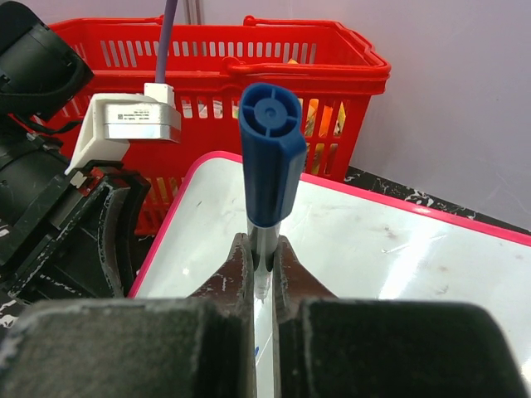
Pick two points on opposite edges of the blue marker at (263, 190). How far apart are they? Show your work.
True size ≈ 1.3 cm
Edge pixels: (245, 192), (296, 188)
Apparent size = √((296 − 245)² + (192 − 188)²) = 51 px
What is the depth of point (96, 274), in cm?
21.4
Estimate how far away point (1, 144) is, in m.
0.21
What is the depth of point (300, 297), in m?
0.08
